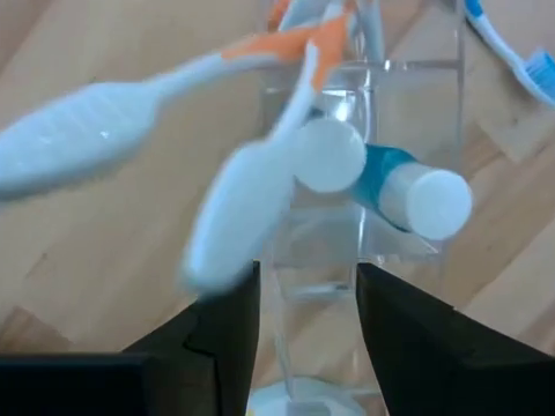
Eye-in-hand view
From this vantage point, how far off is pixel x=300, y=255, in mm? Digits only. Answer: 219
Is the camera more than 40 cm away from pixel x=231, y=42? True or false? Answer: False.
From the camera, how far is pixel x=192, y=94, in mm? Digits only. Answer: 192
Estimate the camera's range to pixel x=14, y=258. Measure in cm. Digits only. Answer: 20.6
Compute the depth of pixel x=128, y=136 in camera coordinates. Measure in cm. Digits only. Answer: 6.9
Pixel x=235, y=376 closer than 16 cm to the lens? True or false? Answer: True.
